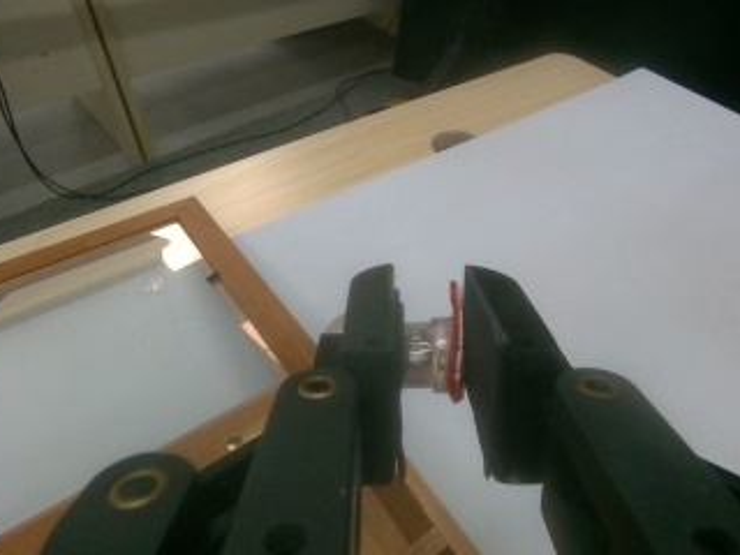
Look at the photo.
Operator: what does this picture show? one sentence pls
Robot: A black two-finger gripper has a small transparent piece with a red rim between its jaws, over a table with a white sheet and a wood-framed clear panel.
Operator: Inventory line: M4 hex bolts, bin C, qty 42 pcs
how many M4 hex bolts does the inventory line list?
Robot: 42 pcs
Operator: The wooden tray @ <248, 297> and the point at <465, 526>: which of them is farther from the lens?
Robot: the wooden tray @ <248, 297>
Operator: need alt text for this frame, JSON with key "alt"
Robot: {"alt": "Black gripper with a small clear, red-edged item between its fingers, above a table with a white sheet and a wooden-framed clear panel"}
Operator: Quick check: how far is the wooden tray @ <248, 297> from the point at <33, 486>? Measure in millimetres. No need to be exact.
Robot: 126 mm
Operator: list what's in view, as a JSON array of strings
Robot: ["black gripper fingers", "small clear object with a red edge", "wooden frame with a clear panel", "white sheet", "light wood table", "black cables"]
